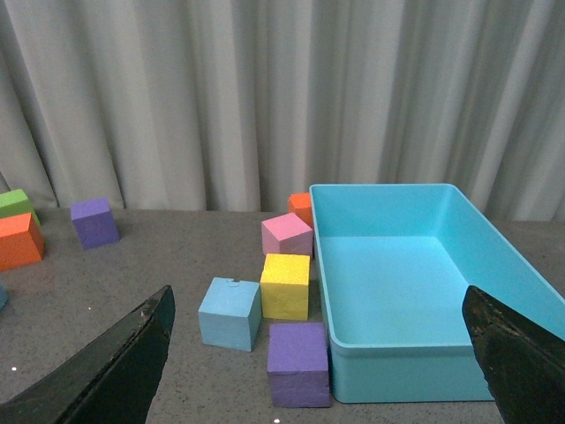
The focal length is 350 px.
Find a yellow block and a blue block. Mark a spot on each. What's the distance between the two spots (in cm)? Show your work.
Yellow block: at (285, 276), depth ≈ 44.4 cm
Blue block: at (230, 308), depth ≈ 40.7 cm
Difference in the image plane ≈ 7.1 cm
Depth difference = 44.4 − 40.7 = 3.7 cm
Distance = √(difference in the image plane² + depth difference²) = √(7.1² + 3.7²) = 8.0 cm
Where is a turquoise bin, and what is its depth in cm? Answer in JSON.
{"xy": [403, 249], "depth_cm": 59.7}
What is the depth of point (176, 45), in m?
0.57
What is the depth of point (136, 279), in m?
0.54
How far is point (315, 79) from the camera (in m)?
0.61
